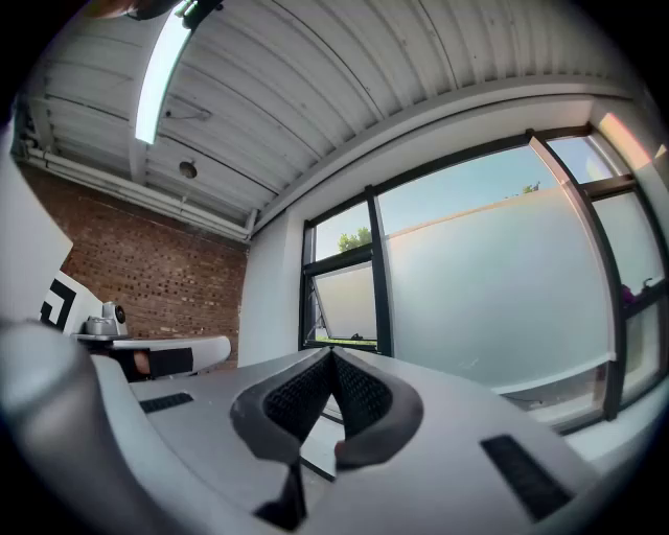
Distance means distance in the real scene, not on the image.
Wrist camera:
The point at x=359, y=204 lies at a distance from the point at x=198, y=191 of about 2131 mm.
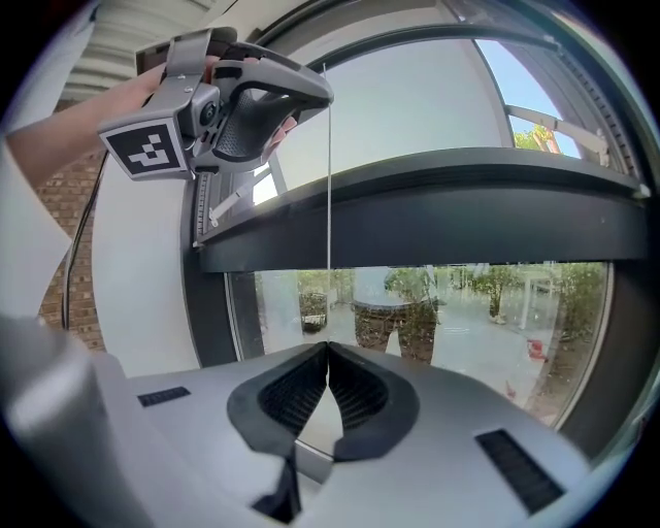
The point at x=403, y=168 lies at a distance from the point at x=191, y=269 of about 488 mm.
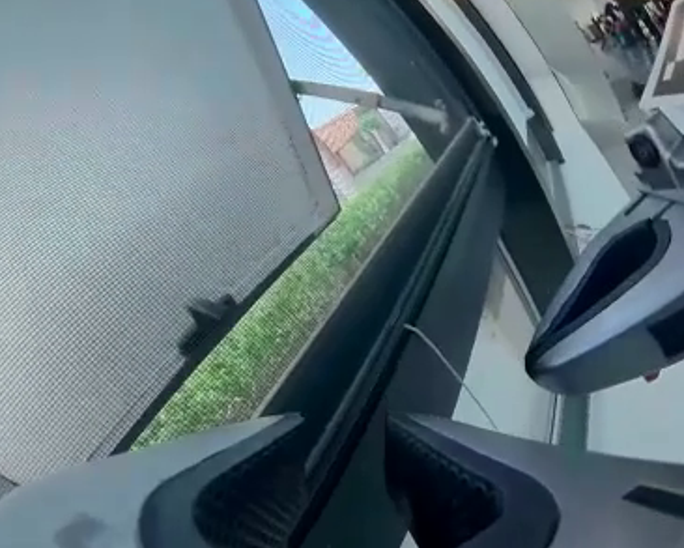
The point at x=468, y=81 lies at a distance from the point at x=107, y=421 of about 726 mm.
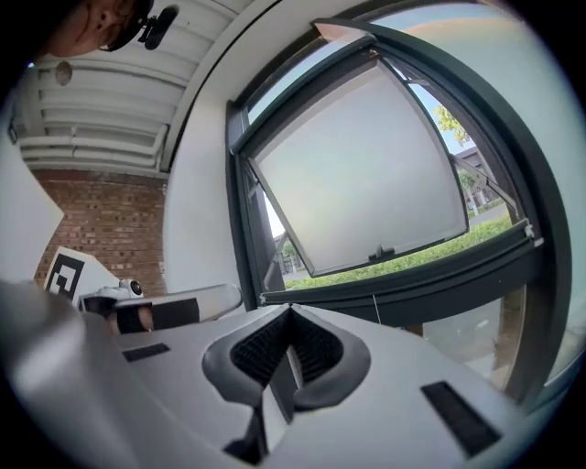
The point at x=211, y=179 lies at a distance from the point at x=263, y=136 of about 318 mm.
